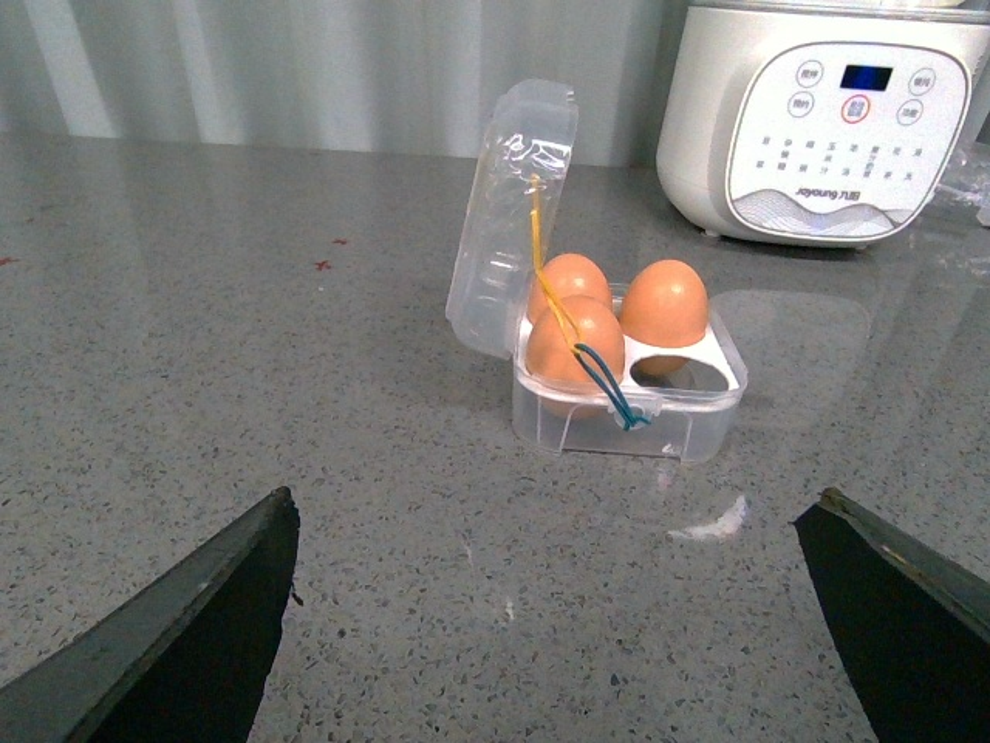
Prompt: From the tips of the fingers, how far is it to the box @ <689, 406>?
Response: 16.1 cm

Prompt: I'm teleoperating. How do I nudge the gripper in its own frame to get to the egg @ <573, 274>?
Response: Right: 2.8 cm, down: 3.1 cm, forward: 19.6 cm

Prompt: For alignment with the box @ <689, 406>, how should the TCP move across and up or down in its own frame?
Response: Right: 6.9 cm, down: 6.3 cm

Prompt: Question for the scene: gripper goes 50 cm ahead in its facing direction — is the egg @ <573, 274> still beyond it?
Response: No

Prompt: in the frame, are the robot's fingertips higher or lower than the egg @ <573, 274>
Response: Lower

